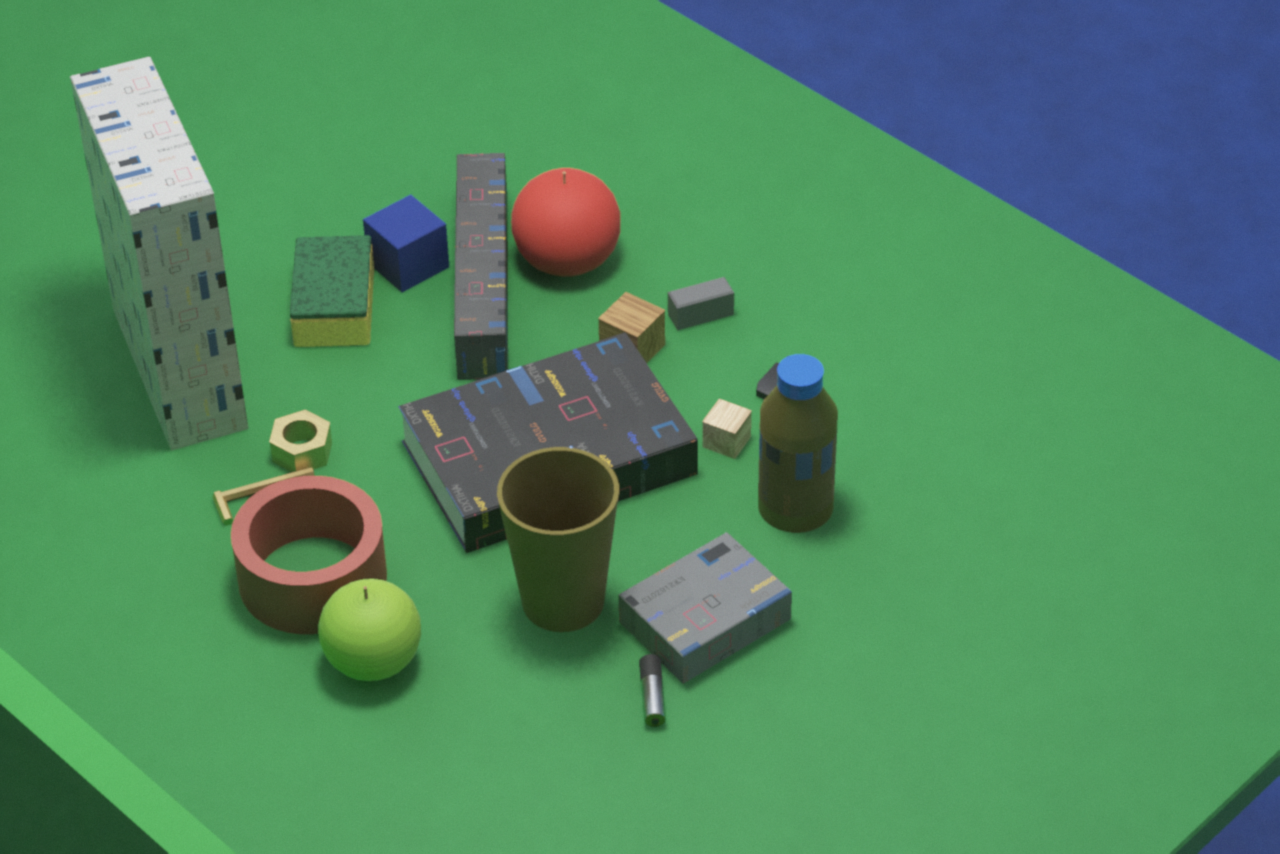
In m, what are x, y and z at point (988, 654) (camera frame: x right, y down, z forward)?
(0.227, 0.148, 1.924)

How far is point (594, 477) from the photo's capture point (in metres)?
1.92

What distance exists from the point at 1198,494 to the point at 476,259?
54.1 centimetres

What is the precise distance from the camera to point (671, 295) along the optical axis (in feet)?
7.02

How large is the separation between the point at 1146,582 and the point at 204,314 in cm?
65.7

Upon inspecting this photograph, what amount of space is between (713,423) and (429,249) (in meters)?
0.28

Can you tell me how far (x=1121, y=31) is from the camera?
358.0 centimetres

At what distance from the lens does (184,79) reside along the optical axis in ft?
7.76

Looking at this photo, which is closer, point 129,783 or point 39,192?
point 129,783

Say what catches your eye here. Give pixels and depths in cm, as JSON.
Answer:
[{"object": "hex key", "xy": [248, 491], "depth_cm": 203.0}, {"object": "block", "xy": [726, 428], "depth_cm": 204.0}]

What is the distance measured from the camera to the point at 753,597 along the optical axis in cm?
192.4

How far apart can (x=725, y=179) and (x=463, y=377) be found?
0.961 feet

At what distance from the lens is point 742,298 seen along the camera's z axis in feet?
7.13

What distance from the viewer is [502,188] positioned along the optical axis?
7.205 ft

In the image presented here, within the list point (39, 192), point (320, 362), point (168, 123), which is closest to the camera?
point (168, 123)

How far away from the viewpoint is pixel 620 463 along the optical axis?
200.4 centimetres

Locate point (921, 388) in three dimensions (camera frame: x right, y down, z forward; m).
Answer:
(0.200, -0.027, 2.102)
